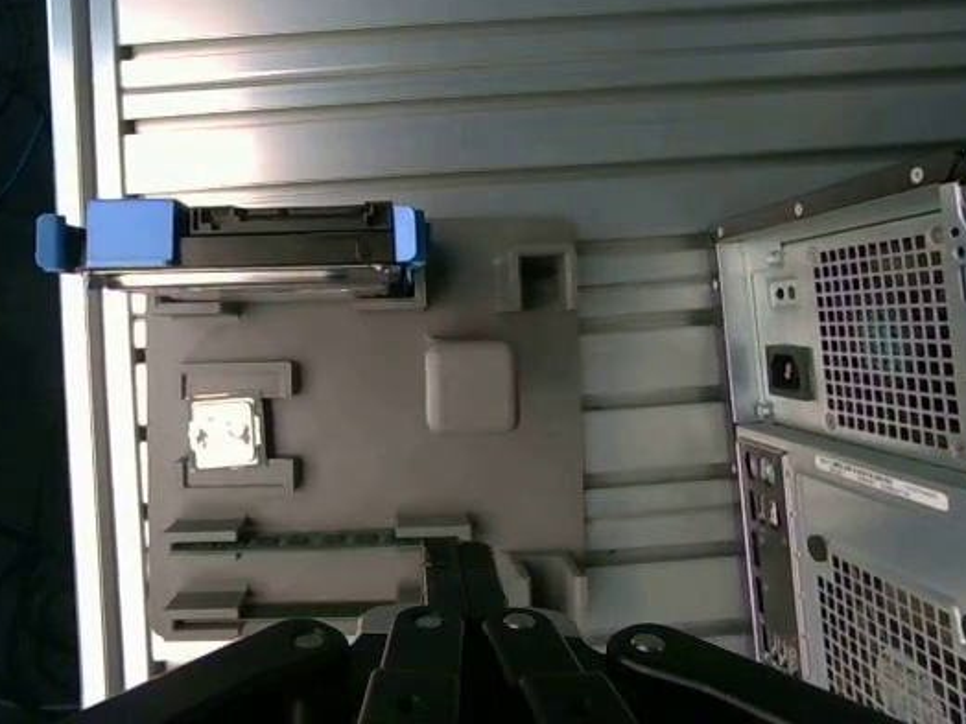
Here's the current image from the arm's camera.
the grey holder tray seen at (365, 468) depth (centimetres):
36.6
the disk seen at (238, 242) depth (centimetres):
22.2
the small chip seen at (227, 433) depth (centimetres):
35.3
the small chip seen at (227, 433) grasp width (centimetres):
3.5
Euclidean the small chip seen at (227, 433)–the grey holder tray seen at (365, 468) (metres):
0.070
